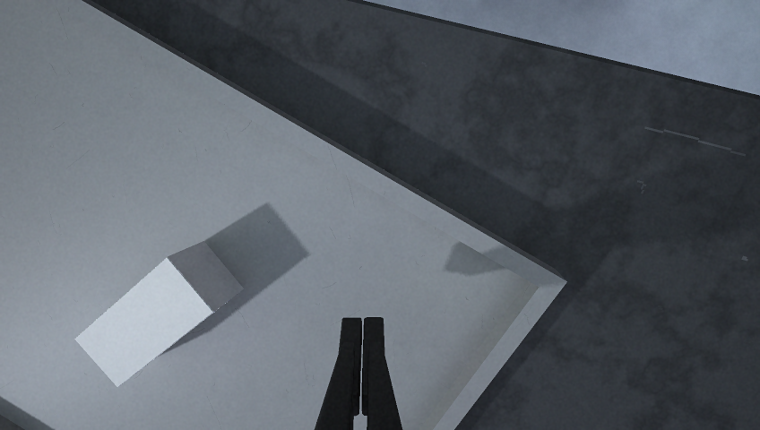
Operator: If the end effector should aim straight at the tray near [263, 209], what in-plane move is needed (centimetres)? Number only. Count right and up as positive.
Robot: -4.4, 2.9
Operator: Would the hand remain short of the block near [159, 312] following a 3.2 cm forward move along its axis?
Robot: No
Operator: How far is the block near [159, 312] laterally from where the fingertips are (centimetres)? Number only. Positive means right.
Robot: -8.5
Operator: Before grasping the surface at [246, 167], does the gripper need to go left?
Robot: Yes
Operator: Measured only along the gripper's pointing direction, how far away from the fingertips is the surface at [249, 361] (centimetres)? Number only.
Robot: 2.5
Operator: How much should the end effector move right or left, up or down, and forward or back to get to the surface at [65, 350] (centimetres)? Number only. Use signs: + is right and up and forward.
Robot: -16.0, -5.2, 4.0
Operator: If I wanted my jaws lined up with the surface at [249, 361], how far would I slide sideways (centimetres)? Number only. Use signs: + is right.
Robot: -5.7
